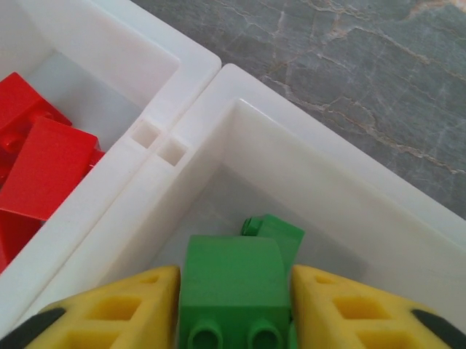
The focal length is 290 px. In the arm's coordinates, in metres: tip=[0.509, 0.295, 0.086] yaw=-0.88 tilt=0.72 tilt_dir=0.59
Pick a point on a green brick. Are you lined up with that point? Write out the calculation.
Green brick: pixel (233, 287)
Spot straight below the gripper: (237, 279)
Error right in the image ≈ -0.003 m
Error up in the image ≈ 0.000 m
Image right, in the arm's axes = (cos(yaw), sin(yaw)) = (cos(-0.88), sin(-0.88)) = (0.637, -0.771)
Image up, in the arm's axes = (-sin(yaw), cos(yaw)) = (0.771, 0.637)
Move = error right × image right + error up × image up = -0.003 × (0.637, -0.771) + 0.000 × (0.771, 0.637) = (-0.002, 0.002) m
Goal = tip + move = (0.509, 0.295) + (-0.002, 0.002) = (0.507, 0.297) m
Length of the move = √((-0.002)² + 0.002²) = 0.003 m
Lined up (within 0.02 m)? 0.003 < 0.02, so yes
